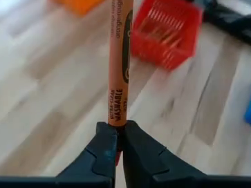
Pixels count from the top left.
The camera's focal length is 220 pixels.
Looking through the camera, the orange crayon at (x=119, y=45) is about 4 inches away.
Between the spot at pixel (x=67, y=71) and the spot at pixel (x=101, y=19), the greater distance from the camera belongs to the spot at pixel (x=101, y=19).
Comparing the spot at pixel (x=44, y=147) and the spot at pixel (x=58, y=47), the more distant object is the spot at pixel (x=58, y=47).
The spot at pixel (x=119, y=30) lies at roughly 4 inches from the camera.
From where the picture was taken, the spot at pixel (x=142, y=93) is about 15 inches away.
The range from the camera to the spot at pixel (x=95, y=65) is 15 inches.
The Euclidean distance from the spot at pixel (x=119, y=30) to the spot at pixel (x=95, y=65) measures 11 inches.
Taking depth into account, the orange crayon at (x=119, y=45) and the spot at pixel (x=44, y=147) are 9 inches apart.
